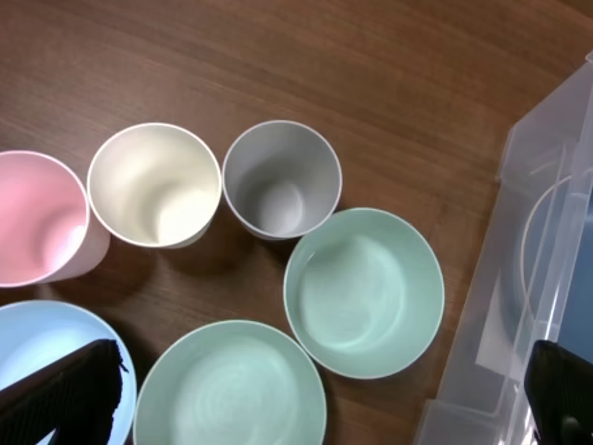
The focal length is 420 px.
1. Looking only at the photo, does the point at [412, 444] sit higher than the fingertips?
No.
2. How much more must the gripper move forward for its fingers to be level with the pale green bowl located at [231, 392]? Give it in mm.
Roughly 149 millimetres.
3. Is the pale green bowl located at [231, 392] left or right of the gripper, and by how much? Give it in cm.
Left: 6.9 centimetres.
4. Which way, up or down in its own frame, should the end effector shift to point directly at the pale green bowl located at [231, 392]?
Down.
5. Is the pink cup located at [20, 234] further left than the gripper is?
Yes.
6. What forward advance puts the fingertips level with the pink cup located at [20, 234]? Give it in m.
Roughly 0.180 metres.
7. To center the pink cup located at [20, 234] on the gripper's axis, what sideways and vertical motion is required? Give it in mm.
Left: 209 millimetres and down: 68 millimetres.
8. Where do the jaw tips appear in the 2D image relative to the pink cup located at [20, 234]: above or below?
Below.
